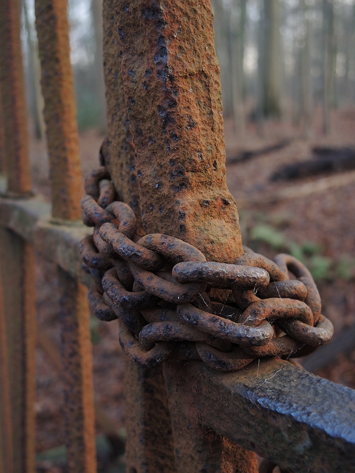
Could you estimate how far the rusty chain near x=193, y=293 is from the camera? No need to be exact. 25 centimeters
